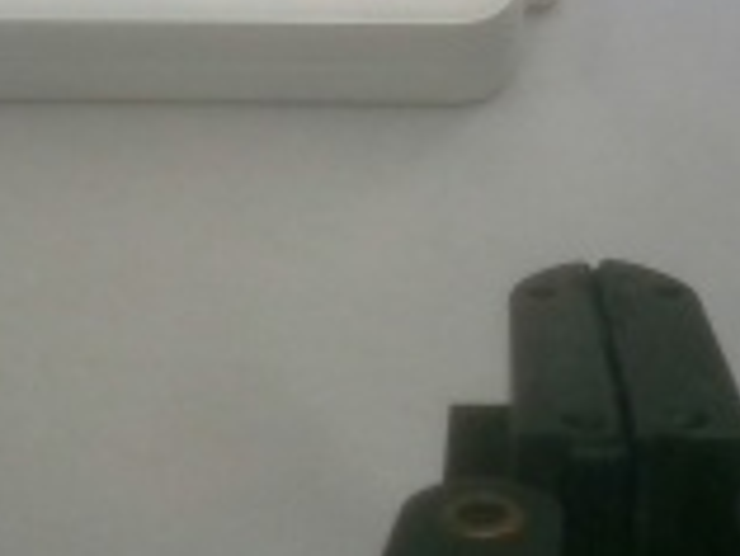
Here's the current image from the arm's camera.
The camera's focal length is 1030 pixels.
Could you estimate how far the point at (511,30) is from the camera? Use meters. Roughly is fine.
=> 0.19
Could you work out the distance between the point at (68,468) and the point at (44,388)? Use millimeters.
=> 16
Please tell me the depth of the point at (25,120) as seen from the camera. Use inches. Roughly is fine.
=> 8
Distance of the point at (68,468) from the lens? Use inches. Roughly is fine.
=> 7
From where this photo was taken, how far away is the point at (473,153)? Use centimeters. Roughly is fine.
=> 21
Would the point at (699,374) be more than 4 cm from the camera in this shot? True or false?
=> true
